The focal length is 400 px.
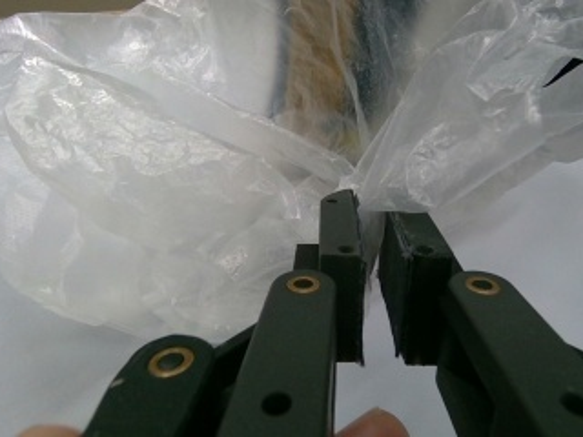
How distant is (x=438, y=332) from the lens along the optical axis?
80mm

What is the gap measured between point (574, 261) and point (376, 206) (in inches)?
5.31

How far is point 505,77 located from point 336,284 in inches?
2.92

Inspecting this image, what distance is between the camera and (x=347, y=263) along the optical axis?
0.260 ft

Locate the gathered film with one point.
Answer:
[361,186]

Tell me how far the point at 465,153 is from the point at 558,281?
4.21 inches

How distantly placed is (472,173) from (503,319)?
5.2 cm

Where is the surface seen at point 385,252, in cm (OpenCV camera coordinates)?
(2.3, 0.8, 9.6)

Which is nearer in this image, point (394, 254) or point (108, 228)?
point (394, 254)

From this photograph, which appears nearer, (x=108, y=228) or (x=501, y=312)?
(x=501, y=312)

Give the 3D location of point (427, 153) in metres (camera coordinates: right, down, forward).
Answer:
(0.036, -0.017, 0.102)

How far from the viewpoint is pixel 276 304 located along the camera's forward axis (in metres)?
0.07

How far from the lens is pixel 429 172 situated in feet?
0.33

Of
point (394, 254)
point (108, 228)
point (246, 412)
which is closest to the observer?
point (246, 412)

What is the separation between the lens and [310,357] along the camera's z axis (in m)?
0.06

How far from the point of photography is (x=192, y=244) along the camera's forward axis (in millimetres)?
168

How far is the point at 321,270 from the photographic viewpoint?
0.266 feet

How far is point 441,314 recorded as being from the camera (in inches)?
2.96
